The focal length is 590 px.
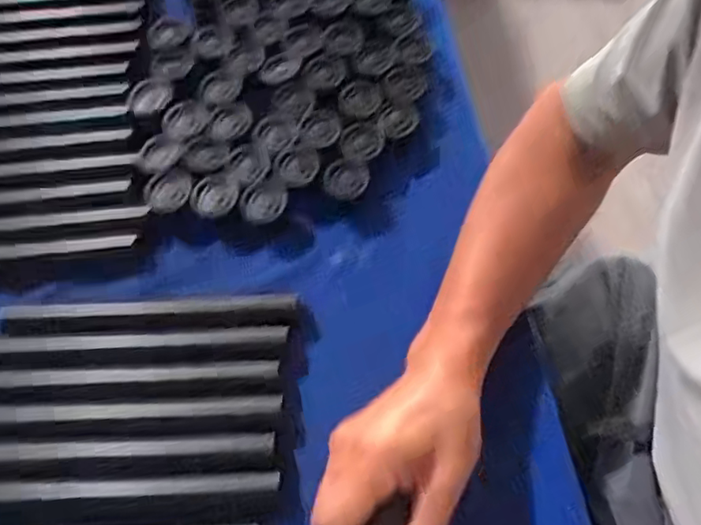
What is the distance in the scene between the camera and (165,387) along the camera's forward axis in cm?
41.2

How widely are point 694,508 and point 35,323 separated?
1.492 feet

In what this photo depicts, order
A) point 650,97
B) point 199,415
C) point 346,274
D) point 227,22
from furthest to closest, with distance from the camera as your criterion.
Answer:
point 227,22
point 346,274
point 199,415
point 650,97

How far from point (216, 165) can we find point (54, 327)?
0.17 m

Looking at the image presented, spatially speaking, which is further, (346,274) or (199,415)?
(346,274)

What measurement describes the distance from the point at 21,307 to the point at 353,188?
265 mm

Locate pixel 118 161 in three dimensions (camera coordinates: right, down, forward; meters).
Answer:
(-0.191, -0.084, 0.489)

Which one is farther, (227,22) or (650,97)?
(227,22)

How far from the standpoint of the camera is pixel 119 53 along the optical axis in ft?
1.77

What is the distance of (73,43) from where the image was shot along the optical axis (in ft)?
1.73

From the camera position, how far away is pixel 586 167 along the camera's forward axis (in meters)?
0.42

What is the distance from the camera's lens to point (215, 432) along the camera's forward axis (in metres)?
0.40

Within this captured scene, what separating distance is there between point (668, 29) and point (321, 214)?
257mm

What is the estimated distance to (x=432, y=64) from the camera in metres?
0.52

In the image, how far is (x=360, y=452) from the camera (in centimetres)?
32.0

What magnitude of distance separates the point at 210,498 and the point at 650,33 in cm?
39.2

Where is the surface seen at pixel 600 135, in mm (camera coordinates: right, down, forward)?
(174, -88, 414)

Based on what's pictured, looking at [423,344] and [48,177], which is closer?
[423,344]

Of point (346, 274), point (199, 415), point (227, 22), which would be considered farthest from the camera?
point (227, 22)

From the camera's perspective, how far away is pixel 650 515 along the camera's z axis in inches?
18.45

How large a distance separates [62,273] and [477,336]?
1.032 ft

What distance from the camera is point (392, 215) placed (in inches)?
19.08

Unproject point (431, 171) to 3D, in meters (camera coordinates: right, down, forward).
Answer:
(0.069, -0.077, 0.503)
